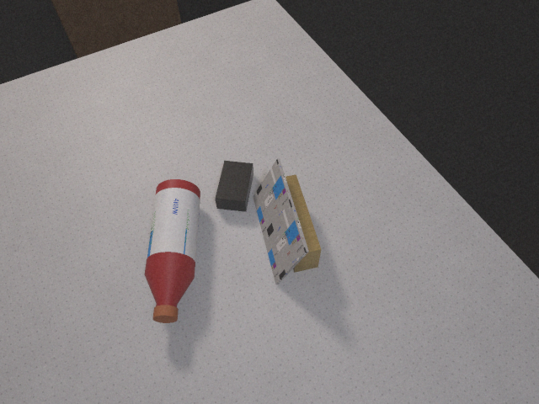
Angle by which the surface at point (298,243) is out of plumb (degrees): 26 deg
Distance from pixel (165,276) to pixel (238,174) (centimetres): 19.9 cm
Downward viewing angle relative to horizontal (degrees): 57 deg
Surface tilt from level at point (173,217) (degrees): 9 deg
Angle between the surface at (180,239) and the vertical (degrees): 60 deg
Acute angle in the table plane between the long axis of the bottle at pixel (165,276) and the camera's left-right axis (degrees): 89 deg
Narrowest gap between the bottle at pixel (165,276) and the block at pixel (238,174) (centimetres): 2.2 cm
